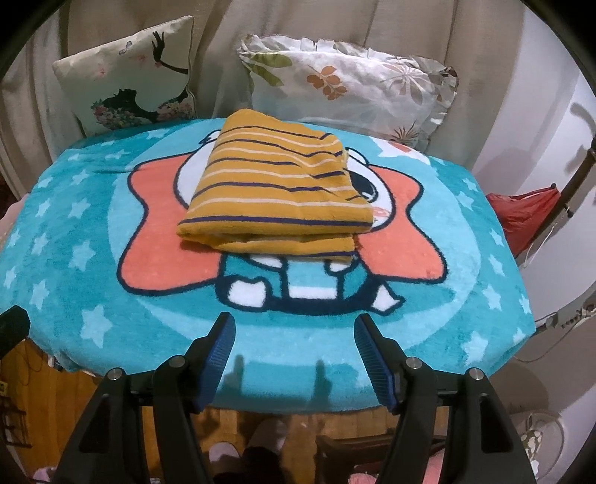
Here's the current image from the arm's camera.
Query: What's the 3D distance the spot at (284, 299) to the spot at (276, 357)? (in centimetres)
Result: 6.1 centimetres
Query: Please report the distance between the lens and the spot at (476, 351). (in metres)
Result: 0.218 metres
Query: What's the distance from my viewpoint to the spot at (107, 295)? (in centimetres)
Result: 20.0 centimetres
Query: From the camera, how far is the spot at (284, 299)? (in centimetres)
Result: 23.5 centimetres
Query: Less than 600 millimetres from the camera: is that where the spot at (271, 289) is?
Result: Yes
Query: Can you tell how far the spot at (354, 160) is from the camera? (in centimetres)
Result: 40.1 centimetres
